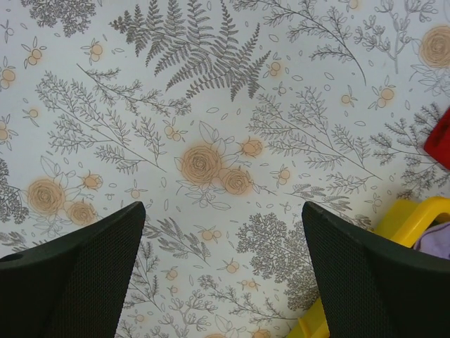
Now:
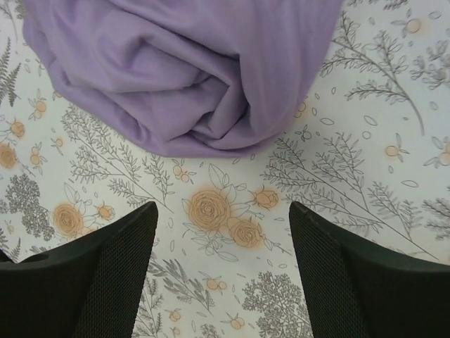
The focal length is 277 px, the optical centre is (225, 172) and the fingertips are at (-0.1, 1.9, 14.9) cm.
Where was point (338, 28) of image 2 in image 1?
[301, 3]
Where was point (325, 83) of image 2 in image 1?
[293, 47]
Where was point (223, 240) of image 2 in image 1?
[216, 191]
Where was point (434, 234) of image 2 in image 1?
[379, 160]
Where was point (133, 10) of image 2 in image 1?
out of view
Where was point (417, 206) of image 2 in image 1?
[366, 140]
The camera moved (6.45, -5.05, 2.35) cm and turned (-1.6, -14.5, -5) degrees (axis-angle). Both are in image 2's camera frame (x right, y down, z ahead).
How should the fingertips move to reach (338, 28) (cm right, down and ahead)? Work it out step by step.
Match in image 1: (301, 3)
Lens distortion: small
Corrected for the turn = (301, 3) rotated by (1.6, 14.5, 5) degrees = (404, -18)
Parallax in x = 404 − 338 = 66 px
Pixels from centre = 404 − 225 = 179 px
Depth = (focal length × move right − pixels from centre × move ahead) / parallax = (277 × 6.45 − 179 × 2.35) / 66 = (1786.65 − 420.65) / 66 = 1366 / 66 = 20.7 cm
Right of the camera = (x − centre x) × depth / focal length = (338 − 225) × 20.7 / 277 = 8.4 cm
Down from the camera = (y − centre y) × depth / focal length = (28 − 172) × 20.7 / 277 = -10.8 cm
Offset = (right, down, depth) − fingertips = (8.4, -10.8, 20.7) − (-0.1, 1.9, 14.9) = (8.5, -12.7, 5.8) cm
Between the fingers? no
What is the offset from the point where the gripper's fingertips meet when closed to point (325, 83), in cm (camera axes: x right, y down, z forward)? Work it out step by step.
Match in image 1: (293, 47)
Lens distortion: small
Corrected for the turn = (293, 47) rotated by (1.6, 14.5, 5) degrees = (389, 34)
Parallax in x = 389 − 325 = 64 px
Pixels from centre = 389 − 225 = 164 px
Depth = (focal length × move right − pixels from centre × move ahead) / parallax = (277 × 6.45 − 164 × 2.35) / 64 = (1786.65 − 385.4) / 64 = 1401.25 / 64 = 21.9 cm
Right of the camera = (x − centre x) × depth / focal length = (325 − 225) × 21.9 / 277 = 7.9 cm
Down from the camera = (y − centre y) × depth / focal length = (83 − 172) × 21.9 / 277 = -7.0 cm
Offset = (right, down, depth) − fingertips = (7.9, -7.0, 21.9) − (-0.1, 1.9, 14.9) = (8.0, -8.9, 7.0) cm
Between the fingers? no
